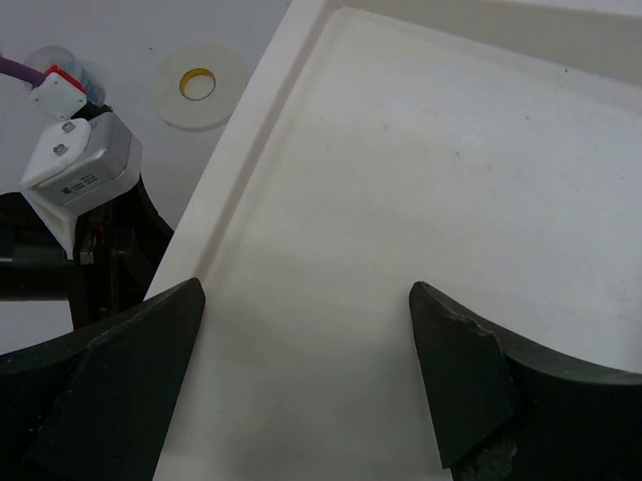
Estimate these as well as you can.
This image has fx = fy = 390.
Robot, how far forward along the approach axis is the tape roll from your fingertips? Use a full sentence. The remaining forward travel before the fingers are even with the tape roll is 14.3in.
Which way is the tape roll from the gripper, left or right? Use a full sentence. To center on the tape roll, the arm must translate left.
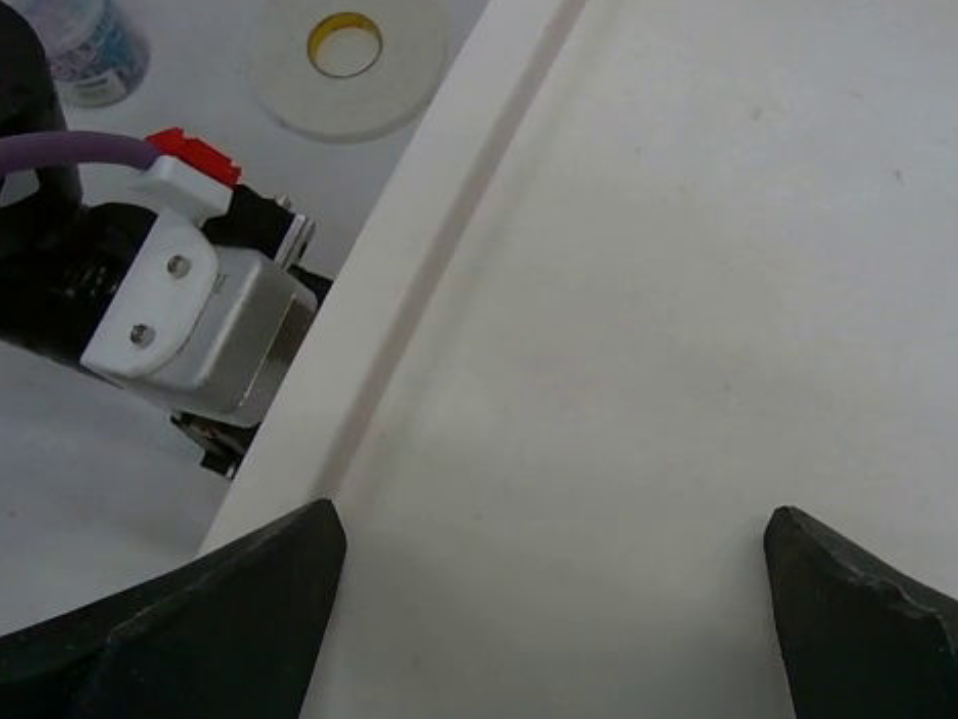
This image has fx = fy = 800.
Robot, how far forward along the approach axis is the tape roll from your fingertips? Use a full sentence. The remaining forward travel before the fingers are even with the tape roll is 13.1in.
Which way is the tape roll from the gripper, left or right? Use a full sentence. To center on the tape roll, the arm must translate left.
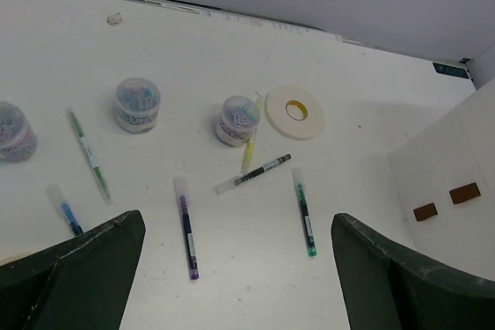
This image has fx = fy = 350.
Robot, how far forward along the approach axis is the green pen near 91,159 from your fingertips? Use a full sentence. The remaining forward travel before the fingers are even with the green pen near 91,159 is 9.0in.
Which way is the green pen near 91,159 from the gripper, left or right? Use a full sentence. To center on the green pen near 91,159, the arm must translate left.
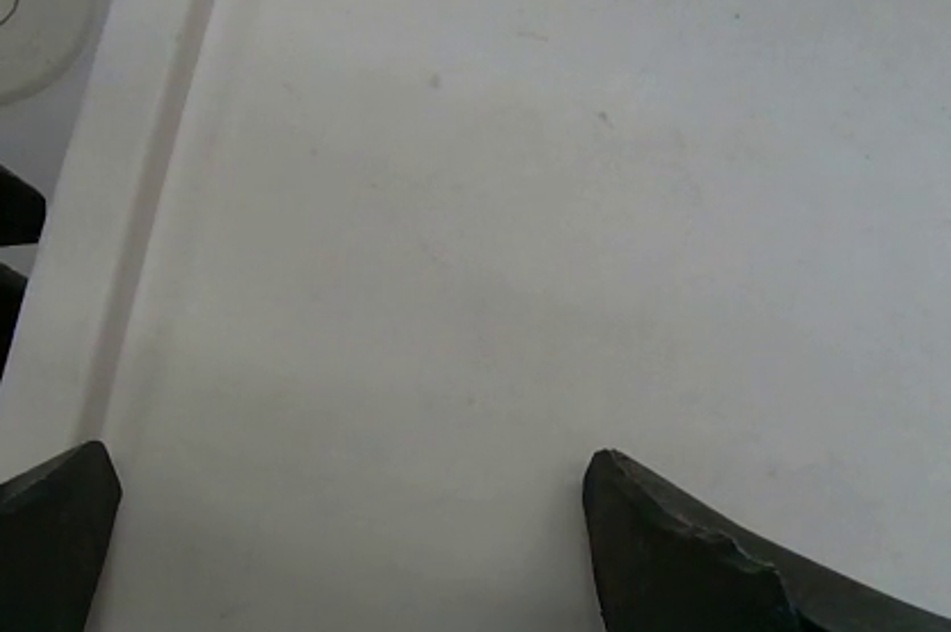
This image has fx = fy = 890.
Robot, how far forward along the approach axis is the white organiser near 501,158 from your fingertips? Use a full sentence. The remaining forward travel before the fingers are even with the white organiser is 2.0in.
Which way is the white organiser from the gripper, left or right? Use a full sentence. To center on the white organiser, the arm must translate right.
